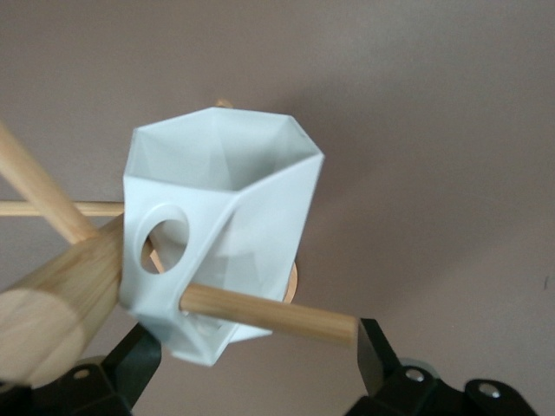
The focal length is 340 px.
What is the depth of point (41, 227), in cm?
34.8
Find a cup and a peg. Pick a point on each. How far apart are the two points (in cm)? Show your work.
Cup: at (221, 217), depth ~ 11.1 cm
Peg: at (270, 315), depth ~ 10.2 cm
Gap in the image plane ~ 3.4 cm
Depth gap = 11.1 - 10.2 = 0.9 cm
Total distance = sqrt(gap in the image plane**2 + depth gap**2) = sqrt(3.4**2 + 0.9**2) = 3.5 cm
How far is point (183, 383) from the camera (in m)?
0.408
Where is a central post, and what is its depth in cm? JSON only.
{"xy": [52, 321], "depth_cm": 7.8}
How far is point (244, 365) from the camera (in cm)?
41.5
